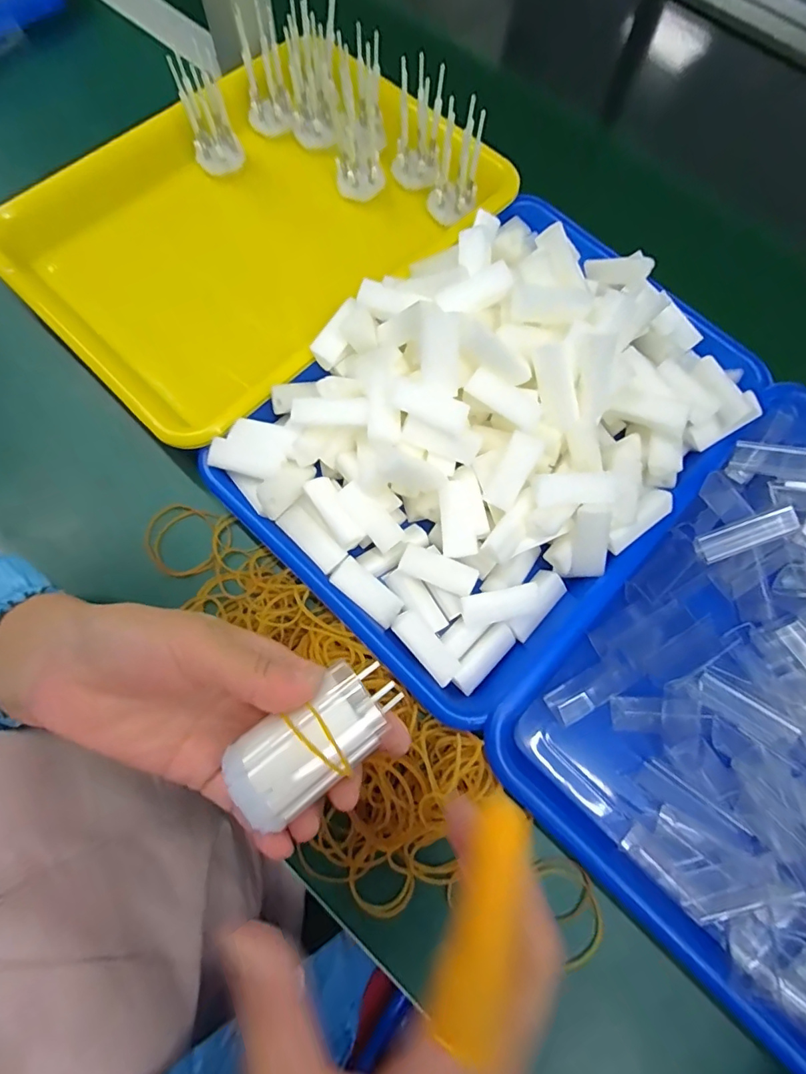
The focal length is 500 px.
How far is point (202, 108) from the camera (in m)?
0.38
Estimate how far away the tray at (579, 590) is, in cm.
30.6
